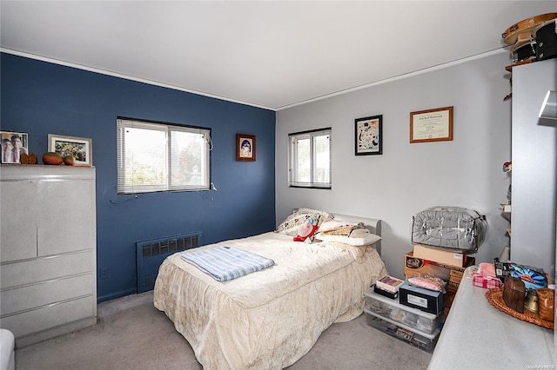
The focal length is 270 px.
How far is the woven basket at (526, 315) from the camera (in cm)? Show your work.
Edges: (490, 289), (550, 329)
Actual size ≈ 33.2 cm
Size in the image = sqrt((550 - 490)^2 + (329 - 289)^2) = 72 px
Distance = focal length * actual size / size in the image = 270 * 33.2 / 72 = 124.5 cm
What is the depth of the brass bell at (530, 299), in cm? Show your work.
Edges: (530, 288), (531, 312)
Actual size ≈ 10.9 cm
Size in the image = sqrt((531 - 530)^2 + (312 - 288)^2) = 24 px
Distance = focal length * actual size / size in the image = 270 * 10.9 / 24 = 122.6 cm
